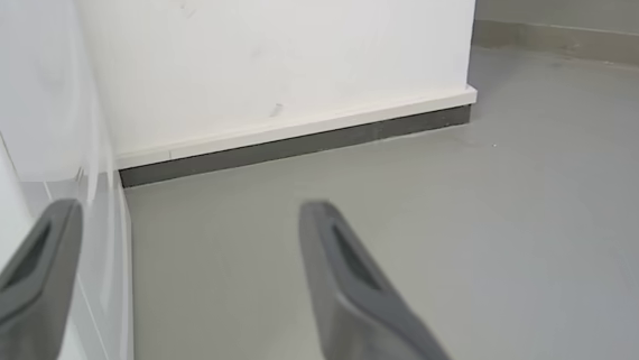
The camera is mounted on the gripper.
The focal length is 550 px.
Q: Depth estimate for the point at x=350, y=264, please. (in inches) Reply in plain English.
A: The point at x=350, y=264 lies at roughly 4.0 in from the camera.
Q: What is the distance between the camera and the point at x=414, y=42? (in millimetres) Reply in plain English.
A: The point at x=414, y=42 has a depth from the camera of 1053 mm.
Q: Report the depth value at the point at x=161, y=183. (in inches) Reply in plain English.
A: The point at x=161, y=183 appears at a camera distance of 41.8 in.
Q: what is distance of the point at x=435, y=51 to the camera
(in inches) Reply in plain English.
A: Seen from the camera, the point at x=435, y=51 lies at a depth of 42.4 in.
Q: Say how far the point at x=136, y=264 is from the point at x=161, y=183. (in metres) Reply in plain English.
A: The point at x=161, y=183 lies at a distance from the point at x=136, y=264 of about 0.236 m.
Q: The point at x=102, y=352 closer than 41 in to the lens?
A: yes
